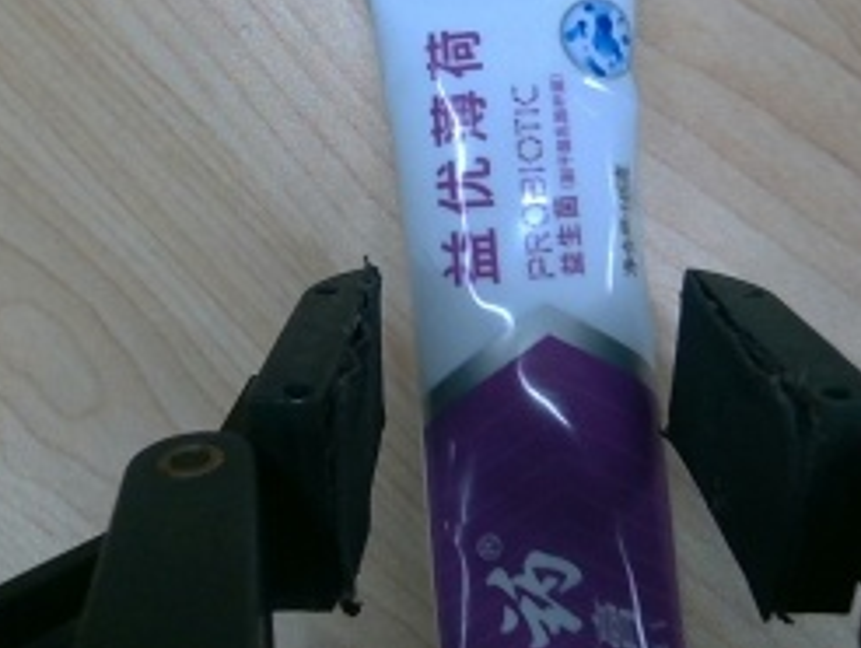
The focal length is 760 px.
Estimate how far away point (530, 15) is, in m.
0.11
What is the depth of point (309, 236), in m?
0.13
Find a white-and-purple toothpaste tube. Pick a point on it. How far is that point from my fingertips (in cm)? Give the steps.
Where the fingertips would meet: pixel (524, 324), depth ~ 11.2 cm
White-and-purple toothpaste tube: pixel (505, 8), depth ~ 11.3 cm
Ahead = object depth - fingertip depth = 11.3 - 11.2 = 0.1 cm
Right of the fingertips ~ -0.3 cm
Down from the fingertips ~ -4.7 cm
Total distance = sqrt(ahead**2 + right**2 + down**2) = sqrt(0.1**2 + (-0.3)**2 + (-4.7)**2) = 4.7 cm
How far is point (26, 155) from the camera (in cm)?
13.1
